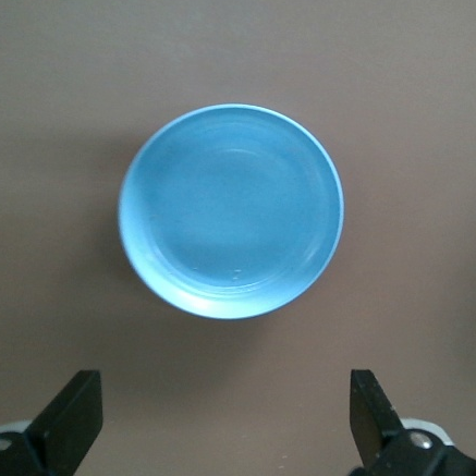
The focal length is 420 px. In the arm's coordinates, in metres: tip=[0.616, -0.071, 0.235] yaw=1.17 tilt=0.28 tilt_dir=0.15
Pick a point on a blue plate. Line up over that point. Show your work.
Blue plate: pixel (232, 208)
Spot straight below the gripper: (203, 205)
Error right in the picture ≈ 0.027 m
Error up in the picture ≈ -0.004 m
Picture right, in the arm's axes = (cos(yaw), sin(yaw)) = (cos(1.17), sin(1.17)) = (0.390, 0.921)
Picture up, in the arm's axes = (-sin(yaw), cos(yaw)) = (-0.921, 0.390)
Move = error right * picture right + error up * picture up = 0.027 * (0.390, 0.921) + (-0.004) * (-0.921, 0.390) = (0.014, 0.023) m
Goal = tip + move = (0.616, -0.071) + (0.014, 0.023) = (0.630, -0.048) m
Length of the move = sqrt(0.014^2 + 0.023^2) = 0.027 m
Already lined up (within 0.02 m)? 0.027 >= 0.02, so no
